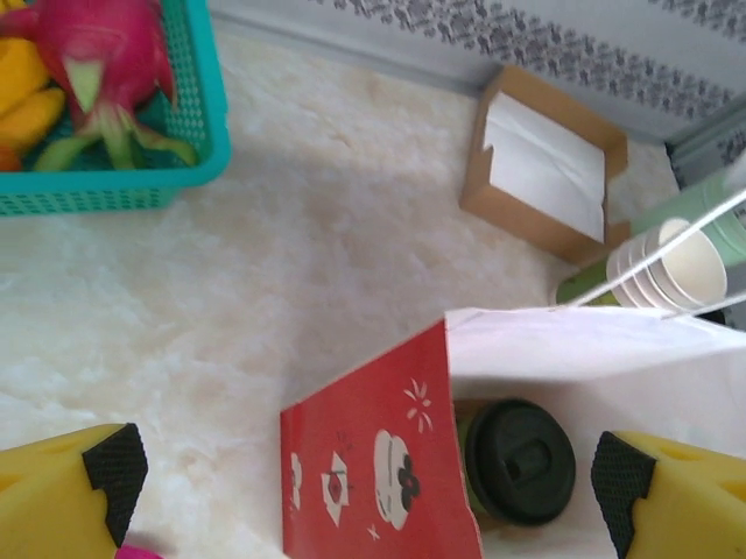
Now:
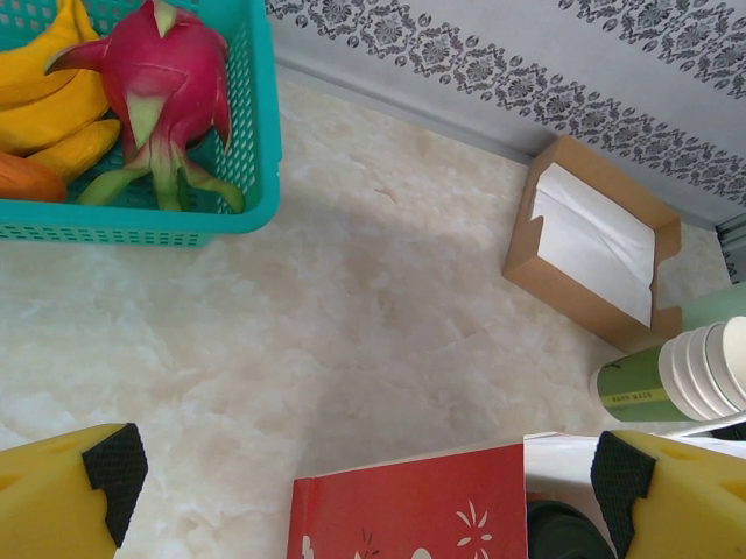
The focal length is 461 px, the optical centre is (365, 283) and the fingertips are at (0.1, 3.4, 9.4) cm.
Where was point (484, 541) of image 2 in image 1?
[425, 407]
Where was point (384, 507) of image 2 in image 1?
[351, 409]
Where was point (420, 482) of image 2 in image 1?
[374, 378]
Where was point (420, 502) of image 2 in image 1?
[378, 396]
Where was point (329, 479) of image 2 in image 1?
[307, 401]
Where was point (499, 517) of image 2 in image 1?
[435, 385]
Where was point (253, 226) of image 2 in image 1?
[208, 177]
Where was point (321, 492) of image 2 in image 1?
[301, 414]
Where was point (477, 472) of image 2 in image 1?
[415, 354]
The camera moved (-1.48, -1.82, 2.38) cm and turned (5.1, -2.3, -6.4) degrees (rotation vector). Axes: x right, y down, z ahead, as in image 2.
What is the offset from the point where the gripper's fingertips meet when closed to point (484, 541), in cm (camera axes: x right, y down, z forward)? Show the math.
Same point in image 1: (425, 407)
Lens distortion: small
Without the rotation = (425, 407) rotated by (-5.1, 2.3, 6.4) degrees = (429, 460)
Disparity in y = 460 - 541 = -81 px
Pixels from centre = 460 - 283 = 177 px
Depth = (focal length * move down - pixels from centre * move ahead) / disparity = (461 * (-1.82) - 177 * 2.38) / (-81) = (-839.02 - 421.26) / (-81) = -1260.28 / (-81) = 15.6 cm
Right of the camera ~ 4.1 cm
Down from the camera ~ 8.9 cm
Offset = (right, down, depth) - fingertips = (4.1, 8.9, 15.6) - (0.1, 3.4, 9.4) = (4.0, 5.5, 6.2) cm
Between the fingers? no
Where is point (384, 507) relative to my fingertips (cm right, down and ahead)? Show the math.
Same point in image 1: (351, 409)
Lens distortion: small
Without the rotation = (351, 409) rotated by (-5.1, 2.3, 6.4) degrees = (353, 453)
Disparity in y = 453 - 507 = -54 px
Pixels from centre = 453 - 283 = 170 px
Depth = (focal length * move down - pixels from centre * move ahead) / disparity = (461 * (-1.82) - 170 * 2.38) / (-54) = (-839.02 - 404.6) / (-54) = -1243.62 / (-54) = 23.0 cm
Right of the camera = (x - centre x) * depth / focal length = (384 - 365) * 23.0 / 461 = 0.9 cm
Down from the camera = (y - centre y) * depth / focal length = (507 - 283) * 23.0 / 461 = 11.2 cm
Offset = (right, down, depth) - fingertips = (0.9, 11.2, 23.0) - (0.1, 3.4, 9.4) = (0.8, 7.8, 13.6) cm
Between the fingers? no
